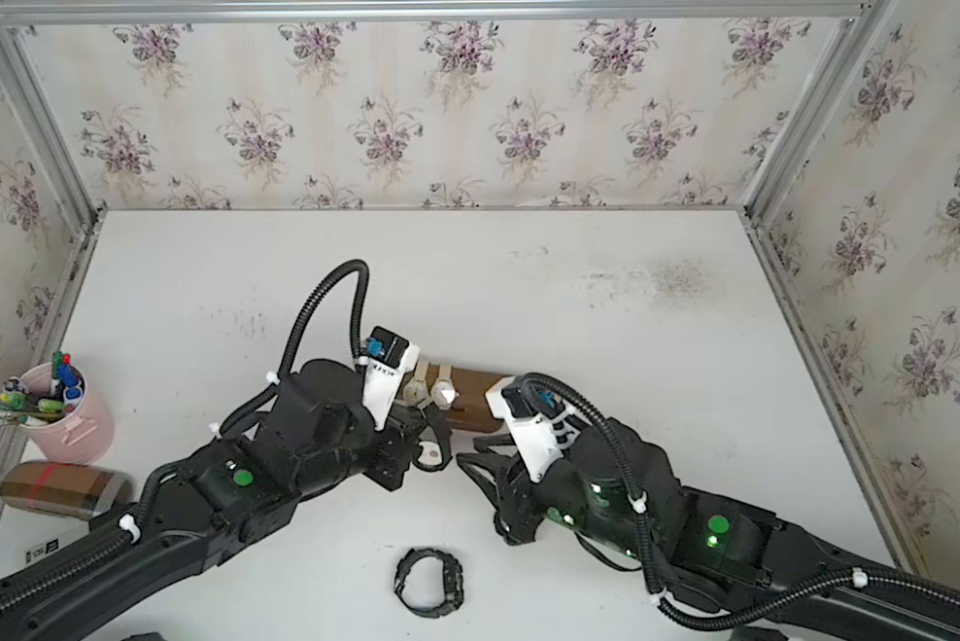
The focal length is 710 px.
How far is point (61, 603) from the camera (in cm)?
44.9
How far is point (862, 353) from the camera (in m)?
1.023
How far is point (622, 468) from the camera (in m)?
0.538
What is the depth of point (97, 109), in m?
1.097
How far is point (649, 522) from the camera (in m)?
0.559
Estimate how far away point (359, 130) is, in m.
1.145
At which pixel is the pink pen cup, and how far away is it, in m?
(68, 422), 0.847 m
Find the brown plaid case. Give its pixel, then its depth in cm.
(53, 489), 87.1 cm
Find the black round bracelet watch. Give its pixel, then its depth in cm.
(454, 574), 79.8 cm
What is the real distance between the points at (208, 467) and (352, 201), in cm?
74.3
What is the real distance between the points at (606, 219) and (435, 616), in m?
0.733
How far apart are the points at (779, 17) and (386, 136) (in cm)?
59.8
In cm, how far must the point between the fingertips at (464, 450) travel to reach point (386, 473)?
9.6
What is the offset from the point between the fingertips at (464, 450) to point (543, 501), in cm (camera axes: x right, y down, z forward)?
6.2, 2.3, -9.4
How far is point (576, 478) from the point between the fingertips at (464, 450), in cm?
13.5
